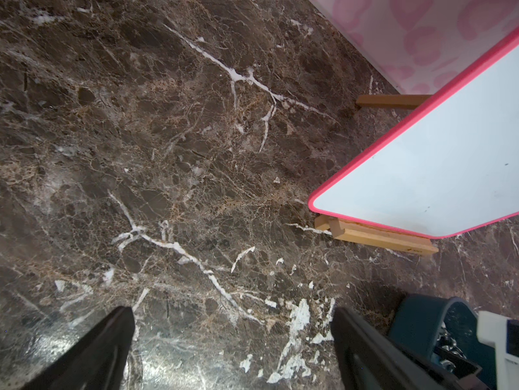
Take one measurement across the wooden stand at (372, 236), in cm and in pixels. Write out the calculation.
Real size ≈ 18.7 cm
Edges: (314, 223), (437, 251)
Size in pixels = √((437 − 314)² + (251 − 223)²) = 126 px
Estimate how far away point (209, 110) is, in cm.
27.3
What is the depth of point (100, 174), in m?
0.22
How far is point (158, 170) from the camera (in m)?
0.24
